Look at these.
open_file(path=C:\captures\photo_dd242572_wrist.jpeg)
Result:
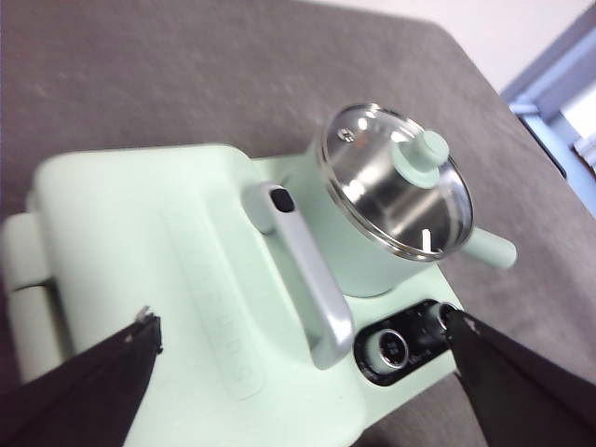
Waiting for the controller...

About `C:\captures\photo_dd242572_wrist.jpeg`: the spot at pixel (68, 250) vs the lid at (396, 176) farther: The lid at (396, 176)
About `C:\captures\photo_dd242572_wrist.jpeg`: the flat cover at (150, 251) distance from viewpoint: 282 millimeters
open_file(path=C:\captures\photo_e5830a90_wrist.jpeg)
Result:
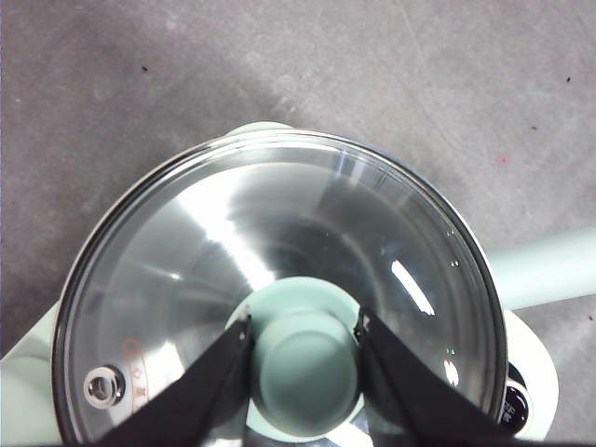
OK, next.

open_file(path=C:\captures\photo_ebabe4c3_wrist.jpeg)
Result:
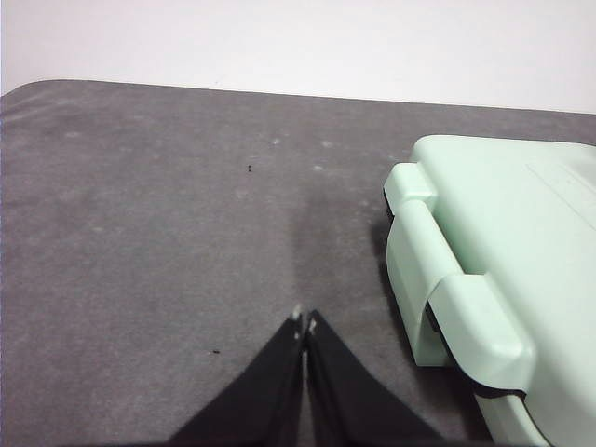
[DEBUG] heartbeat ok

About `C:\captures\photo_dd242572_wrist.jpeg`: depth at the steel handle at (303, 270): 287 millimeters
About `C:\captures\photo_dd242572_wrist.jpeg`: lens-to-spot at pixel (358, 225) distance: 314 millimeters
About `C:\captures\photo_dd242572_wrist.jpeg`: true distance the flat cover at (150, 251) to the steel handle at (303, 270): 102 millimeters
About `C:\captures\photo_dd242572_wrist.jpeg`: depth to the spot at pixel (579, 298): 663 millimeters
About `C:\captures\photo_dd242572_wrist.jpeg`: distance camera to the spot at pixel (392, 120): 382 millimeters
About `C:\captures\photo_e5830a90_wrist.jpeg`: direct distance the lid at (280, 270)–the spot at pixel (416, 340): 58 millimeters
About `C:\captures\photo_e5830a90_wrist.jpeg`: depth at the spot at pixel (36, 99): 290 millimeters
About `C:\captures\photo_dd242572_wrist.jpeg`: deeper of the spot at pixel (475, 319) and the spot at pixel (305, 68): The spot at pixel (305, 68)
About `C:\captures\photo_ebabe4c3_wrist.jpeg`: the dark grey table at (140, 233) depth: 340 millimeters
